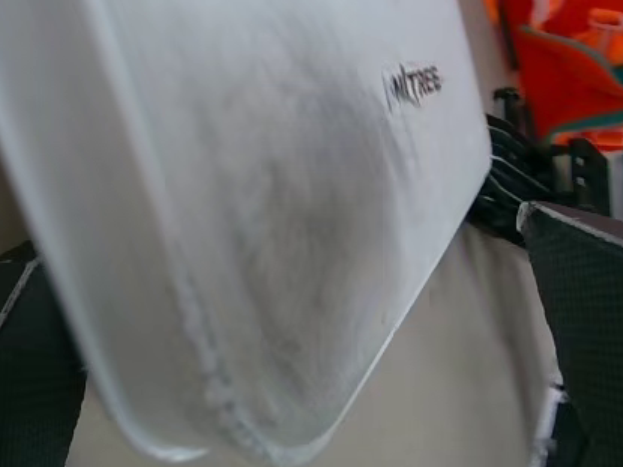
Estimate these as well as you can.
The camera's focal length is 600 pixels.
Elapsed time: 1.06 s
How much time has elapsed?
1.06 s
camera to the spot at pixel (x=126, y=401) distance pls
77 mm
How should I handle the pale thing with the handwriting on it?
Hold it firmly by its sides or rim, and avoid rubbing the writing.
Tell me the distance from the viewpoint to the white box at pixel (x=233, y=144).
74 mm
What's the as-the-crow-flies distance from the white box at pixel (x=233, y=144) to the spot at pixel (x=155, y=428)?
38 mm
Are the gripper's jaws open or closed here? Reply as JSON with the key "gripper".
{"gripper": "open"}
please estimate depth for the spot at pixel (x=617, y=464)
77 mm
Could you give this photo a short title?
Scuffed white plastic container
